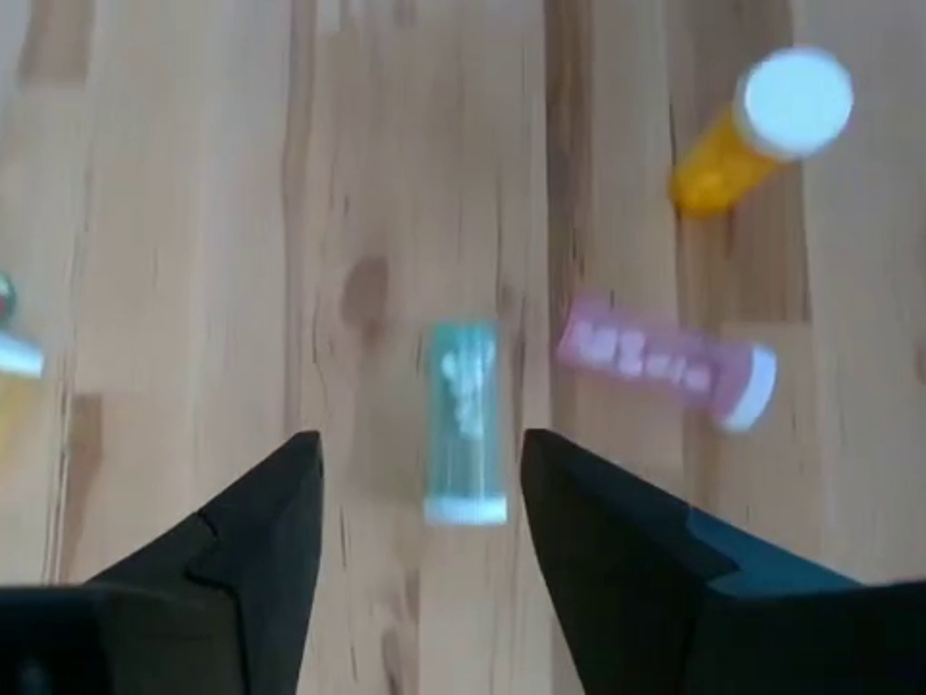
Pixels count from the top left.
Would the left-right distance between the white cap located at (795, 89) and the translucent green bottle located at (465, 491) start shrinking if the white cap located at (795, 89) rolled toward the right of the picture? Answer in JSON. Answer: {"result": "no"}
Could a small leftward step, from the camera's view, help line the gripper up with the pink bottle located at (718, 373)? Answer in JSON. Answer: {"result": "no"}
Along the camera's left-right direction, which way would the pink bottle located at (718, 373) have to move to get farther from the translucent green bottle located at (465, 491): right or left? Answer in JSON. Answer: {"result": "right"}
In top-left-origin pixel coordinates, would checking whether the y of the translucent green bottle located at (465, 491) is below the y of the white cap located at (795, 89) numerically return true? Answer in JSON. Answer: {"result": "no"}
